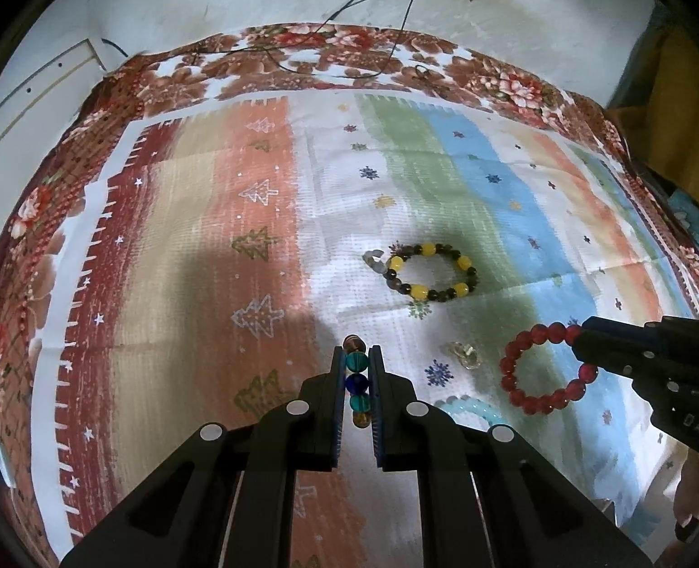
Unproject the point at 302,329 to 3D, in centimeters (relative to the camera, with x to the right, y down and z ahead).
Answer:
(-3.6, 3.4, 20.7)

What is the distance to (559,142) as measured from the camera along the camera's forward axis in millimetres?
529

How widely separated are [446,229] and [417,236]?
3.8cm

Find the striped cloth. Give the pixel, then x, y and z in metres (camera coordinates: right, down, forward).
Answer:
[207, 261], at (-0.127, -0.020, 0.226)

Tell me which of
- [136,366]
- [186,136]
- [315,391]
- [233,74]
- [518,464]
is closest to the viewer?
[518,464]

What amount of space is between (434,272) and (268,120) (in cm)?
32.4

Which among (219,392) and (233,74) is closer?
(219,392)

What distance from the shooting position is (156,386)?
0.165m

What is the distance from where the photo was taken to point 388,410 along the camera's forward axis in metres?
0.080

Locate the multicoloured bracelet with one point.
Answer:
[356,381]

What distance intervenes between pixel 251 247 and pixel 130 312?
0.429 ft

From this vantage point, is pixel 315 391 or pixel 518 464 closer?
pixel 518 464

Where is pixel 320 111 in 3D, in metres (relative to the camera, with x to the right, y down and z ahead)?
(-0.046, -0.273, 0.378)

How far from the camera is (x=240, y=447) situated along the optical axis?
0.066 meters

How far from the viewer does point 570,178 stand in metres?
0.417

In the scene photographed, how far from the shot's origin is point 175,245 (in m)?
0.230

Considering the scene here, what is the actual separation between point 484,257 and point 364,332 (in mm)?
155

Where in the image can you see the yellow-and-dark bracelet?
(431, 272)

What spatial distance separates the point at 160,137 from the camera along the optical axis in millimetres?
322

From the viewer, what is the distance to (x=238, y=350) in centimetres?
19.2
